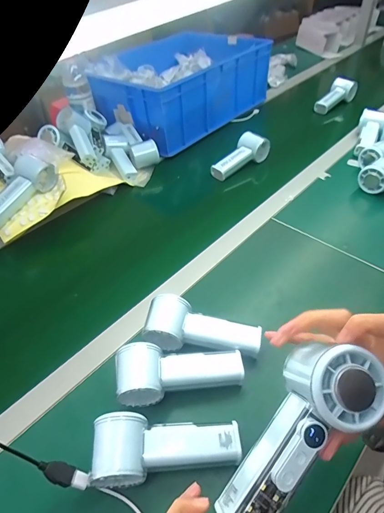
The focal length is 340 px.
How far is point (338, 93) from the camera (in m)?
0.943
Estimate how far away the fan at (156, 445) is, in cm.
34.4
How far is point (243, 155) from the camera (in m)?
0.734
